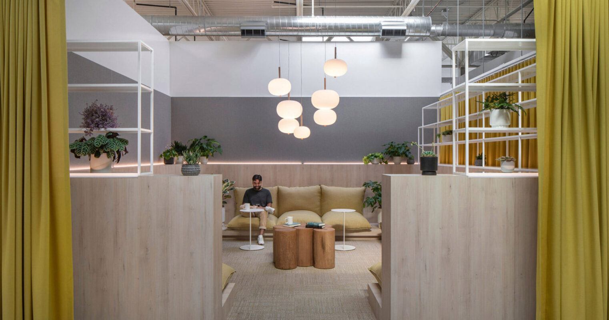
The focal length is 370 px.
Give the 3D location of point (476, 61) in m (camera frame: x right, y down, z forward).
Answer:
(4.77, -2.73, 10.36)

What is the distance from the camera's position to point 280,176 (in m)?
7.67

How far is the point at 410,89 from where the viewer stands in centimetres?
792

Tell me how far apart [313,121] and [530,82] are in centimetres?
401

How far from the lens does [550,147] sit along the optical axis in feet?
8.54

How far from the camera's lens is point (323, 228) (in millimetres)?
5203

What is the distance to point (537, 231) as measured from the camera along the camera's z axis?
281 centimetres

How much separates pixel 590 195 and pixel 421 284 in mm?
1318

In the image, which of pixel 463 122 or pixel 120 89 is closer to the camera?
pixel 120 89

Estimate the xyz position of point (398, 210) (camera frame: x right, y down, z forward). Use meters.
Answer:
(0.72, 0.39, 2.88)

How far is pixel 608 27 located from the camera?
2584 millimetres

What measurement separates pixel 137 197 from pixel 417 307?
229 cm

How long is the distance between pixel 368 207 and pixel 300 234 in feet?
8.73

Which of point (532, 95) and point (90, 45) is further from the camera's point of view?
point (532, 95)

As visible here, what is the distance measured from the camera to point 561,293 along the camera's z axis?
8.34 ft

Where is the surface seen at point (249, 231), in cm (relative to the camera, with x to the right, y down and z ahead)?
(-100, 130, 674)

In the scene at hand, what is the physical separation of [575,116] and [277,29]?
17.0ft

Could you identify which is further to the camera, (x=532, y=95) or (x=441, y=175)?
(x=532, y=95)

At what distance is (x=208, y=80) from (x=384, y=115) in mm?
3811

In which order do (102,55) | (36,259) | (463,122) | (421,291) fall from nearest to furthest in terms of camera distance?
(36,259)
(421,291)
(102,55)
(463,122)

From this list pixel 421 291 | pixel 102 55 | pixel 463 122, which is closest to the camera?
pixel 421 291

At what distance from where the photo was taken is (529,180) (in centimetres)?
287

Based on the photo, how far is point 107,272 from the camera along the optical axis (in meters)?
2.80
